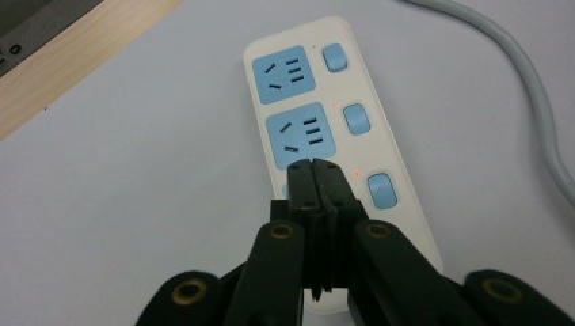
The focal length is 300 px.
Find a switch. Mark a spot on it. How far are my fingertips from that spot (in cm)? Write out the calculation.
Where the fingertips would meet: pixel (312, 182), depth ≈ 11.4 cm
Switch: pixel (383, 189), depth ≈ 15.2 cm
Ahead = object depth - fingertip depth = 15.2 - 11.4 = 3.8 cm
Right of the fingertips ≈ 4.0 cm
Down from the fingertips ≈ 0.6 cm
Straight-line distance = sqrt(ahead^2 + right^2 + down^2) = sqrt(3.8^2 + 4.0^2 + 0.6^2) = 5.5 cm
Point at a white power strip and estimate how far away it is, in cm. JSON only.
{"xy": [346, 150], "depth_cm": 16.1}
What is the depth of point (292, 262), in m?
0.06
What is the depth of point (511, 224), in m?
0.16
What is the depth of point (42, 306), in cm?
19.7
